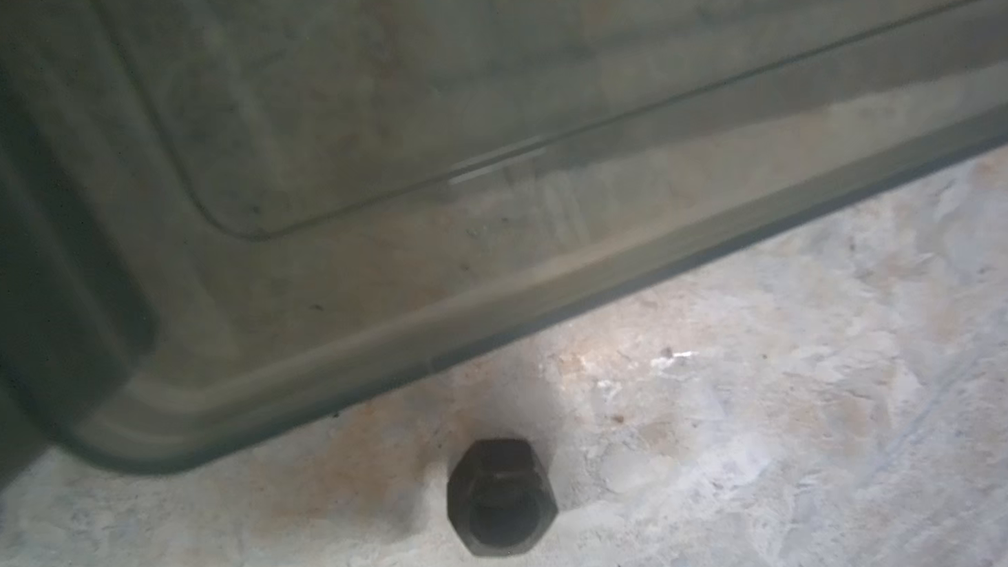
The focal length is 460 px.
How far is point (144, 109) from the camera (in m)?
0.07
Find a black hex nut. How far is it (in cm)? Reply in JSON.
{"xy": [501, 497], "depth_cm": 9.4}
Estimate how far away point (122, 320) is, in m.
0.08
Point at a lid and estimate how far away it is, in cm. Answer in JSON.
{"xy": [340, 135], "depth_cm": 7.5}
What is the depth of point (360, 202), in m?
0.08
